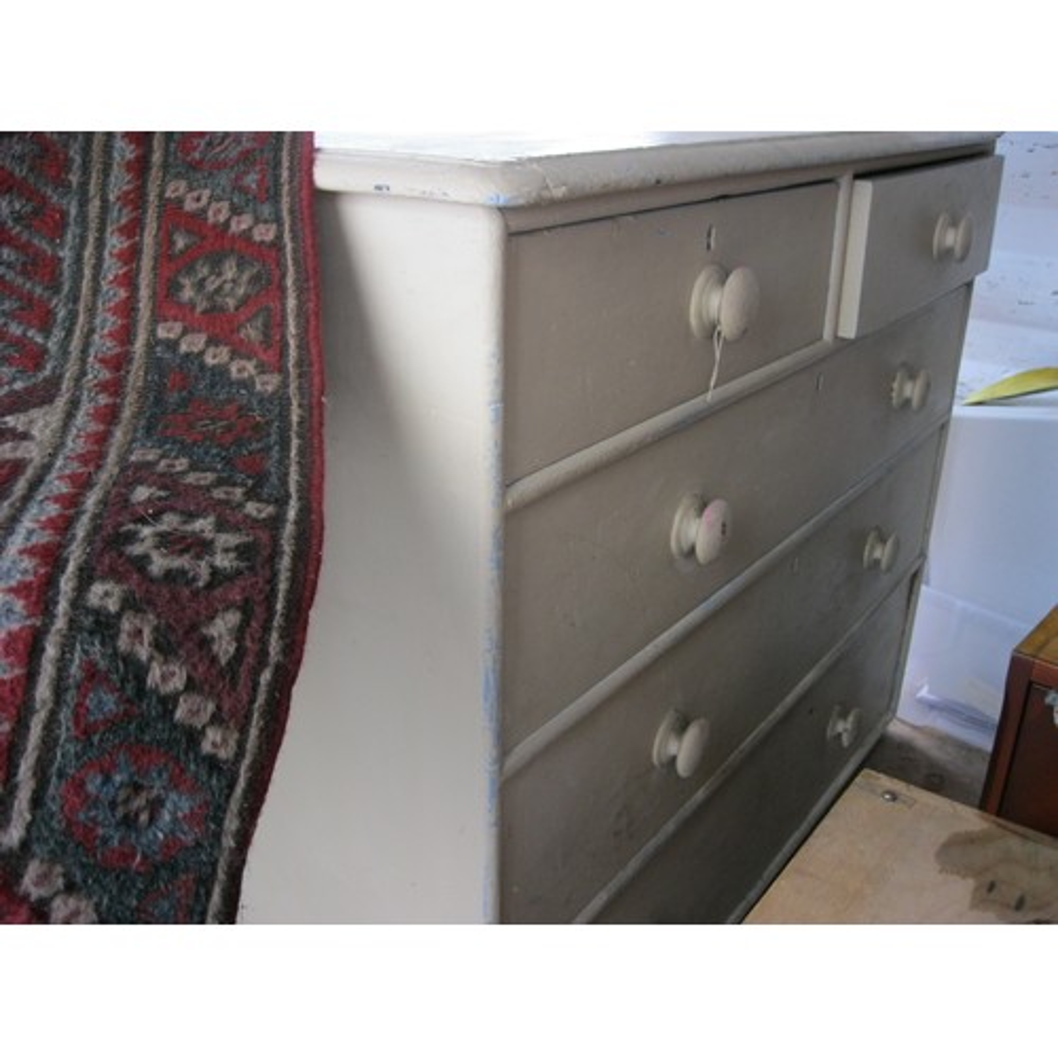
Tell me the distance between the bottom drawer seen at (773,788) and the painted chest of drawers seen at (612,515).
2.6 feet

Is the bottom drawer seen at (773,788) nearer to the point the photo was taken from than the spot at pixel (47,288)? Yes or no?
no

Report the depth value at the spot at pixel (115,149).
5.0 feet

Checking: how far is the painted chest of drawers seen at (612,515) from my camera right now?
5.4 feet

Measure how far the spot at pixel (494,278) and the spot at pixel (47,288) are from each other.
1.3 feet

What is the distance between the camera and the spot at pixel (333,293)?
5.0 feet

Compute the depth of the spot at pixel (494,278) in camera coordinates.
4.6 feet

